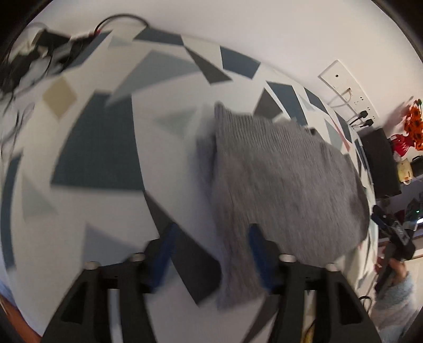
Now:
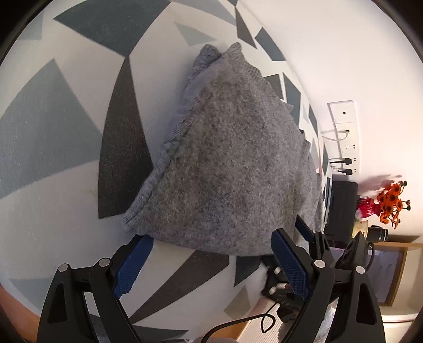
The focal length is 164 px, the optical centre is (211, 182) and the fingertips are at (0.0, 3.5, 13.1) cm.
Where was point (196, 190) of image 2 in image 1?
[256, 267]
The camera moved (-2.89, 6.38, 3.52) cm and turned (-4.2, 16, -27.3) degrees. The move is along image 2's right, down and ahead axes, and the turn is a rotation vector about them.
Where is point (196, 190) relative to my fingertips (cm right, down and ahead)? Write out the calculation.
Same point in image 1: (256, 267)
Lens distortion: too large to triangulate
Depth by eye ≈ 13.1 cm
Right of the camera = (x - centre x) * depth / focal length = (196 - 211) * 13.1 / 164 = -1.2 cm
Down from the camera = (y - centre y) * depth / focal length = (190 - 182) * 13.1 / 164 = 0.6 cm
From the fingertips = (right, down, depth) - fingertips = (-1.2, 0.6, 13.1) - (0.0, 3.5, 13.1) = (-1.2, -2.9, 0.0) cm
Between the fingers? no
